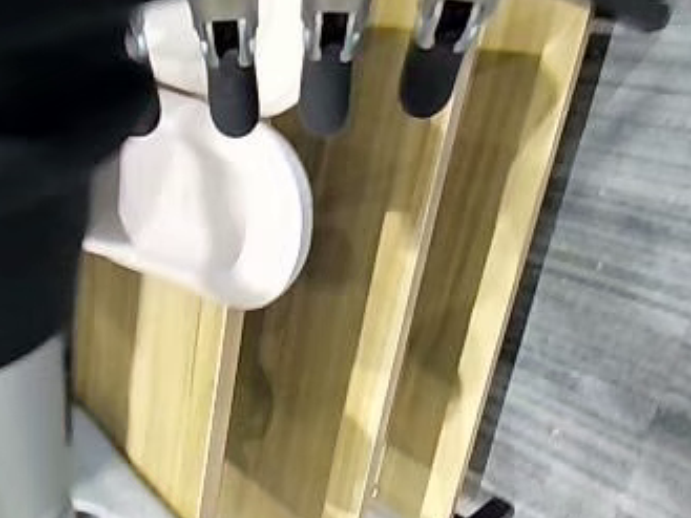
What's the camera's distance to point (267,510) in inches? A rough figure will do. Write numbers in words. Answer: twenty-three inches
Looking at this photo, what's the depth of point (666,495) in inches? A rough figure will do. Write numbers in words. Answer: twenty-seven inches
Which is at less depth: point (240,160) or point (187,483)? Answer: point (240,160)
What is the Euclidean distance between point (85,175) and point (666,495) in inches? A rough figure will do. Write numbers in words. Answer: twenty-nine inches
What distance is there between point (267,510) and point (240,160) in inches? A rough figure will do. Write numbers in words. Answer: sixteen inches
